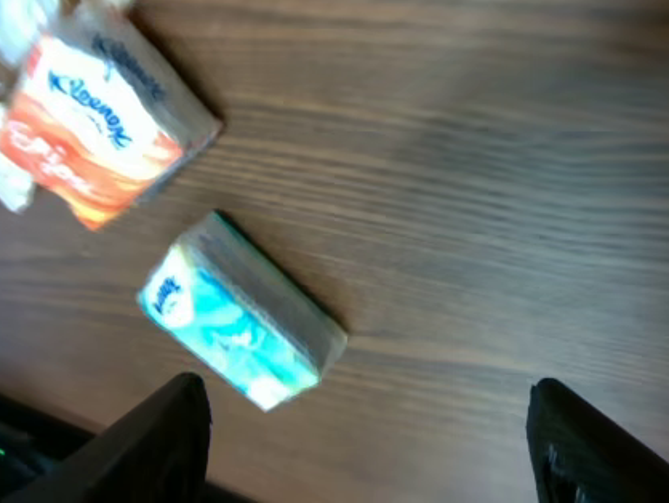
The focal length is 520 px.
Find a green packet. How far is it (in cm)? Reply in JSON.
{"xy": [216, 297], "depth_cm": 18.7}
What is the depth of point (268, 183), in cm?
18.6
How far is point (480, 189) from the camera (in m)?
0.153
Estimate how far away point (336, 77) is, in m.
0.152
